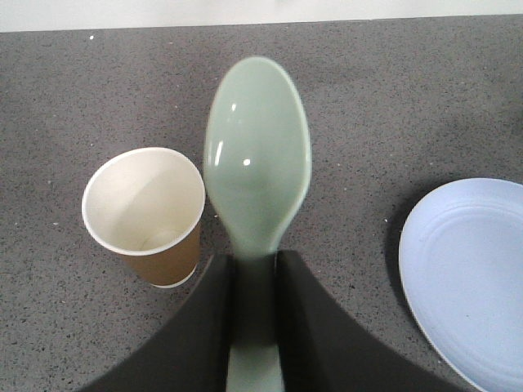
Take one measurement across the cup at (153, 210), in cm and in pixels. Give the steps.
True span ≈ 8.5 cm
Edges: (118, 254), (191, 163)
Span in pixels = sqrt((191 - 118)^2 + (254 - 163)^2) = 117 px
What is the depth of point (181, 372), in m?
0.062
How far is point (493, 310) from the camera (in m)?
0.379
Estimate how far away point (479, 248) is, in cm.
41.0
